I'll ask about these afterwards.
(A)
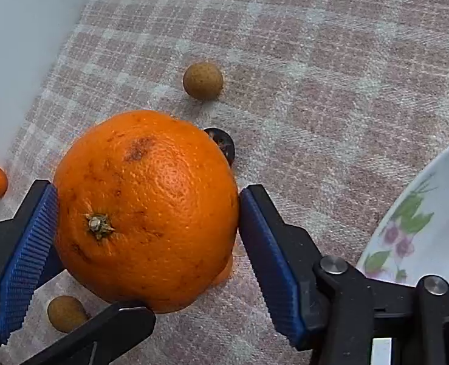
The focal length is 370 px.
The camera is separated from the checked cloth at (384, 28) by 8 in.
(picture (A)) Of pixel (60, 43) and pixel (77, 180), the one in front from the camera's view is pixel (77, 180).
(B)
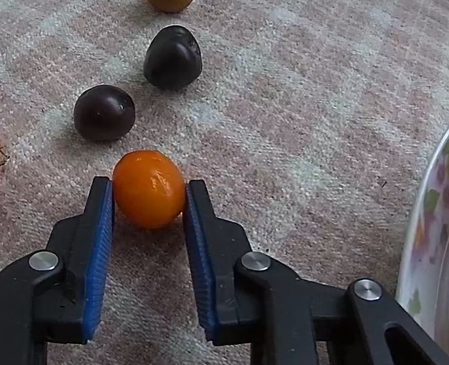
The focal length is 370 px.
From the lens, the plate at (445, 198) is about 4 in away.
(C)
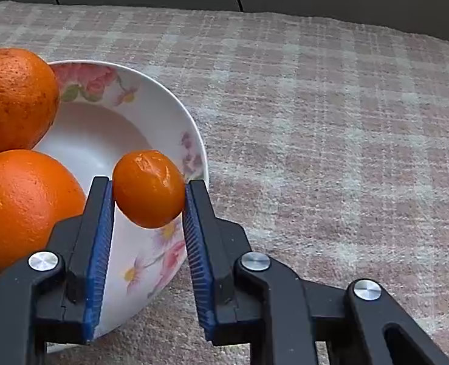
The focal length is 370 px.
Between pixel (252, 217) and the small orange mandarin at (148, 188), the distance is 4 in.
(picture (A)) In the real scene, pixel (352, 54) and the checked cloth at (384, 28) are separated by 1 in, point to point.
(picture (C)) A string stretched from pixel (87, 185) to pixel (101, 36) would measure 6 in.
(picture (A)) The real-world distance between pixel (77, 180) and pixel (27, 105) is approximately 12 in.
